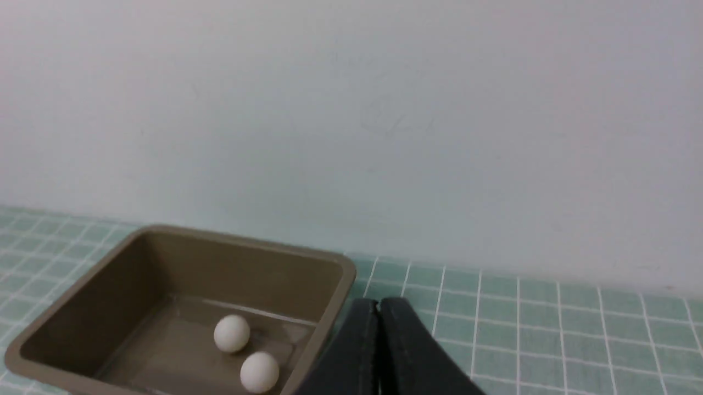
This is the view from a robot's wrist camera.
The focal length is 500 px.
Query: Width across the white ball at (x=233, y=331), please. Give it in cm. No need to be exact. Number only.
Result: 4
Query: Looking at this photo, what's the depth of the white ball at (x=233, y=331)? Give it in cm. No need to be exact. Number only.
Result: 58
